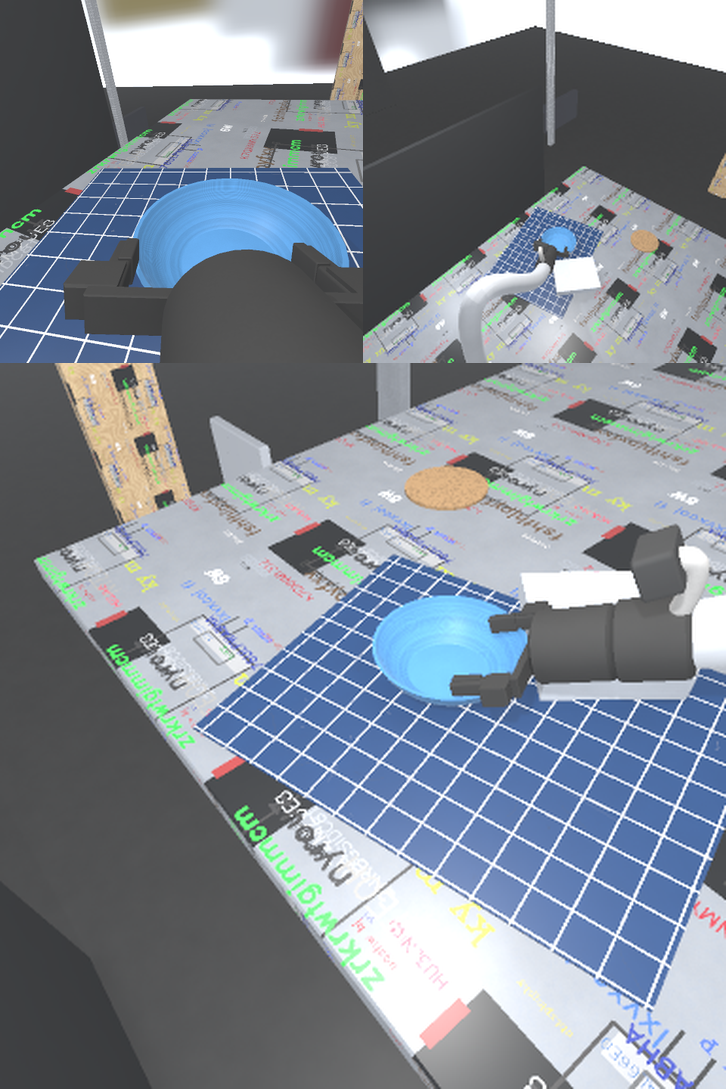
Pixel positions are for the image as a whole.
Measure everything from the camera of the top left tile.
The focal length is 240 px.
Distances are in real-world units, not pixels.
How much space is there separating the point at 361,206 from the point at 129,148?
0.304 meters

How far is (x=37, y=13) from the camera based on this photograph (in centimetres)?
51.4

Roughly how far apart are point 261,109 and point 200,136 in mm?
170

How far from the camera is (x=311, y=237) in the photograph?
170 mm

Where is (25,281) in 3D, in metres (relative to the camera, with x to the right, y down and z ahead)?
(-0.122, 0.078, 0.186)

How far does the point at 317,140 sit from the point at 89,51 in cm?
61.4

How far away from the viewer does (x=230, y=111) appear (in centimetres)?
49.7

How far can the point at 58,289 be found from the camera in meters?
0.178

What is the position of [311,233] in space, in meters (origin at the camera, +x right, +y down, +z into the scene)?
(0.090, 0.036, 0.171)

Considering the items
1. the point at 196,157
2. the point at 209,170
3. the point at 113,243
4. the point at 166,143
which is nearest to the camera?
the point at 113,243

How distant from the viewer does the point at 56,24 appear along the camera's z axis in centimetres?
55.8

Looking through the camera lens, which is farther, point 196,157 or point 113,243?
point 196,157

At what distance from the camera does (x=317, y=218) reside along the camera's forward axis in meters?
0.171

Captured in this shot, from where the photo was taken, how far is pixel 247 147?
1.156ft

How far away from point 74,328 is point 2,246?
0.417 ft

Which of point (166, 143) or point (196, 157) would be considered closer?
point (196, 157)

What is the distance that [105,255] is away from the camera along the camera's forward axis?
0.660ft
